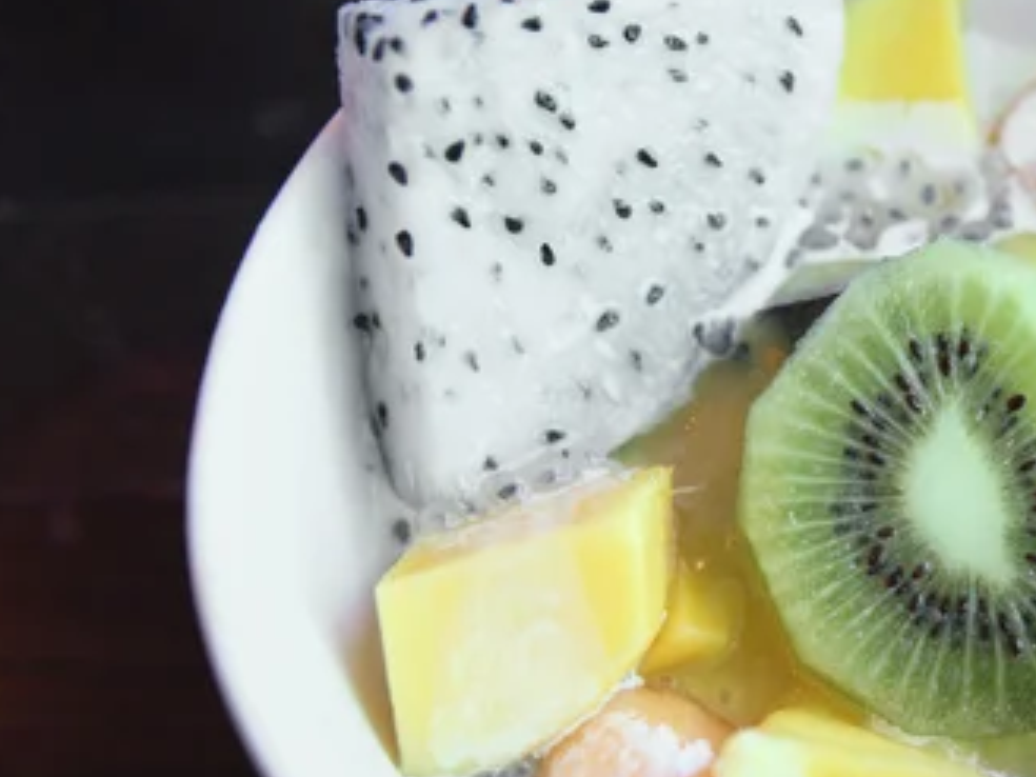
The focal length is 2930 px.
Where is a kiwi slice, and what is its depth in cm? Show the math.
Position in the image: (955, 494)
Edges: (917, 254), (993, 734)
Size in the image = √((993 - 917)² + (734 - 254)²) = 486 px
Real size ≈ 4.8 cm
Depth = focal length × real size / size in the image = 2930 × 4.8 / 486 = 28.9 cm
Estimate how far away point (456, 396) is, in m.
0.289
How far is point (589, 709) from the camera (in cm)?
28.8
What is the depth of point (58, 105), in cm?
37.3
